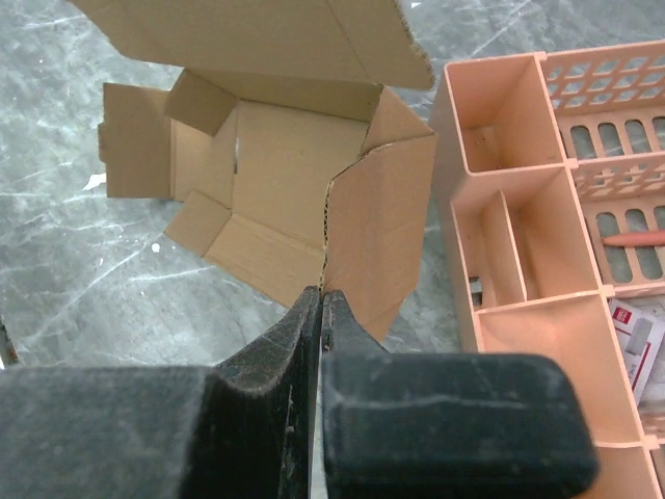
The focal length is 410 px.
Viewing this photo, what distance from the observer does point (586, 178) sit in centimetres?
27.5

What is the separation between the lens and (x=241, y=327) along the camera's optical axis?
31.9cm

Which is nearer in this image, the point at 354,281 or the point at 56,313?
the point at 354,281

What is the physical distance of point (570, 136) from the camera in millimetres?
347

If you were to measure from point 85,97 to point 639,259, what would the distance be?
503 mm

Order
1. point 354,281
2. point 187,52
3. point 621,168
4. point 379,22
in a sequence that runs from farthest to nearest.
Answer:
point 621,168 → point 187,52 → point 354,281 → point 379,22

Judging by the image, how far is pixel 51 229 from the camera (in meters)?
0.347

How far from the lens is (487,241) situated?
1.020 feet

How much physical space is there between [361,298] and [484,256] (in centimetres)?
16.5

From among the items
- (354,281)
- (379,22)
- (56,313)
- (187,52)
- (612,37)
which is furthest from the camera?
(612,37)

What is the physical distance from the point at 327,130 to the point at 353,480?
26.1cm

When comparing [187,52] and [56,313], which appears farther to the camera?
[56,313]

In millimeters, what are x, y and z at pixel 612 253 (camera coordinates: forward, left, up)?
(322, -217, -5)

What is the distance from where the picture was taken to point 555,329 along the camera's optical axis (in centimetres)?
28.6

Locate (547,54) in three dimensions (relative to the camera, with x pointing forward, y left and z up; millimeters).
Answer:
(271, -139, 129)

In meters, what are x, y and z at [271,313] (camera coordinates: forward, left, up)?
(0.321, 0.054, -0.052)

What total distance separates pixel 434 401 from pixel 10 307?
0.406 meters

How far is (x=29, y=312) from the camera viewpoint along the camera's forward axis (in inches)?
12.95

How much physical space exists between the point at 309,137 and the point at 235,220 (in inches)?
3.76

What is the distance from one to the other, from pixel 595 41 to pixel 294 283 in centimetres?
35.7

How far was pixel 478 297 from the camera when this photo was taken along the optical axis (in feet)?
1.002

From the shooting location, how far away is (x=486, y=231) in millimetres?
311
